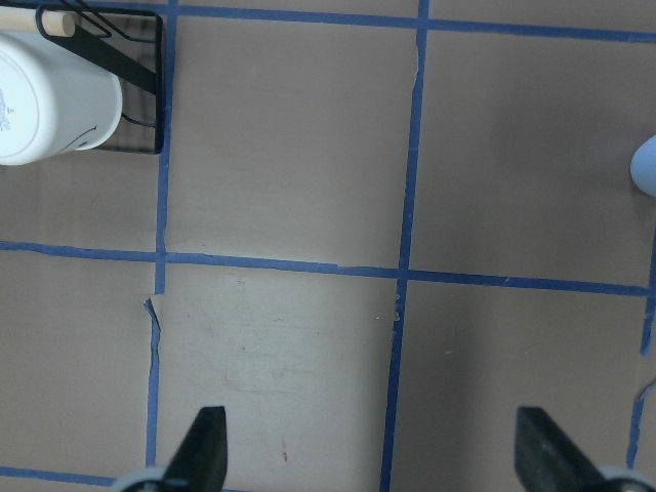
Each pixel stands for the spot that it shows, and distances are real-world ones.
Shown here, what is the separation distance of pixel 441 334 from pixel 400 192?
0.146m

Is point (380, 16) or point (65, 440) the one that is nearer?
point (380, 16)

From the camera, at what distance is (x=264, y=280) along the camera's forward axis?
47.2 cm

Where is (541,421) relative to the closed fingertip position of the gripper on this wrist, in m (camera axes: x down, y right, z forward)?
(-0.009, 0.046, -0.028)

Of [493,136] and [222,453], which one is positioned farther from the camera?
[493,136]

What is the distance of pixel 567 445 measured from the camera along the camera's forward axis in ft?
0.394

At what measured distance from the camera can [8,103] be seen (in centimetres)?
30.6

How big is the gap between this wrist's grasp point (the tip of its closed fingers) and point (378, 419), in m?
0.340

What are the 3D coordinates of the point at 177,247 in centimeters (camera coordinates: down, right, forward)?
(0.0, -15.2, 47.4)

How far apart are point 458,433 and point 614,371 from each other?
16.4 cm

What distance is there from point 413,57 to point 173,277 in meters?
0.317

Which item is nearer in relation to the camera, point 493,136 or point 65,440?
point 493,136

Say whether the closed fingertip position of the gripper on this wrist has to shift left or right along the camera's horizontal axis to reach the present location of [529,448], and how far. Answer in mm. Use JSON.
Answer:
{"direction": "right", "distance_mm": 44}

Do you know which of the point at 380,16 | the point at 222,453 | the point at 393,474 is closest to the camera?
the point at 222,453

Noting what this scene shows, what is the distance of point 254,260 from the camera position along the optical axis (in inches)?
18.56

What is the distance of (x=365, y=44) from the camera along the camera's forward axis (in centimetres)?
45.3

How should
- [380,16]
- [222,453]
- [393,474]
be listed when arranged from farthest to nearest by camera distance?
[393,474] > [380,16] > [222,453]

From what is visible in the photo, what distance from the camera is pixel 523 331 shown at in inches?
18.36

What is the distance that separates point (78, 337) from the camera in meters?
0.484

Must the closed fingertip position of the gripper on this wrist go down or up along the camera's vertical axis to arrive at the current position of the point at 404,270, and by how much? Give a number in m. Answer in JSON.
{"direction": "up", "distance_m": 0.036}

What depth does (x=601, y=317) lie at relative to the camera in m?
0.462

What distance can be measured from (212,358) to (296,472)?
145 millimetres

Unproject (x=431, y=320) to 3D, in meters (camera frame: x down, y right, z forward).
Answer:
(0.072, 0.099, 0.469)

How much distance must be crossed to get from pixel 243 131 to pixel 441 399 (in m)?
0.329

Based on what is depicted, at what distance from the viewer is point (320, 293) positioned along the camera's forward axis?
0.471m

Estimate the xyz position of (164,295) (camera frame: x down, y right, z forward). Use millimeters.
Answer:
(48, -167, 478)

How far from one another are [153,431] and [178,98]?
33.6 cm
